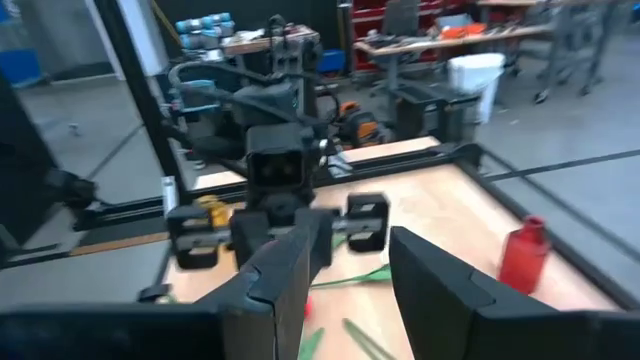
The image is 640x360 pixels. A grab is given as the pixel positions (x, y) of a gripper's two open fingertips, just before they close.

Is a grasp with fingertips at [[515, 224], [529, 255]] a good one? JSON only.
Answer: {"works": true}

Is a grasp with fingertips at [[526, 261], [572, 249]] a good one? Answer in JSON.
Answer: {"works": false, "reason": "misses"}

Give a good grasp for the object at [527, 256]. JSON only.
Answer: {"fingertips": [[512, 226], [555, 244]]}

